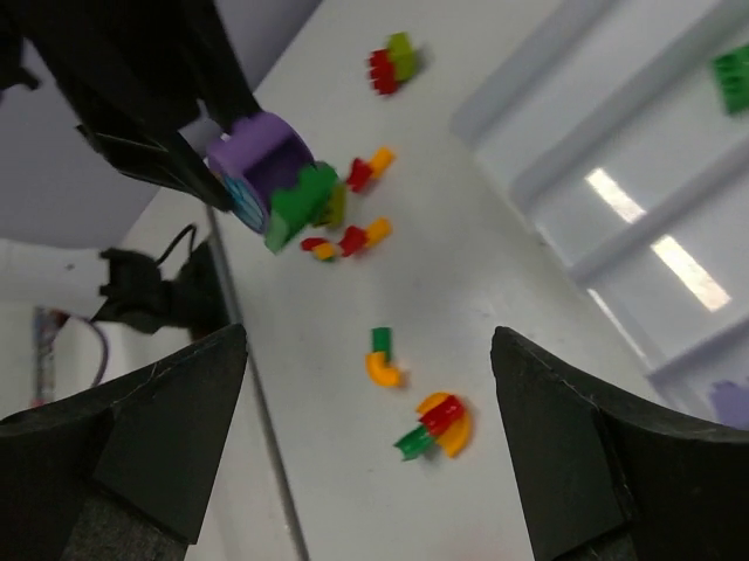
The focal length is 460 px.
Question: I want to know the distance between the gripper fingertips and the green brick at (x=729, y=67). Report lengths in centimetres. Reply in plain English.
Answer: About 29.2 cm.

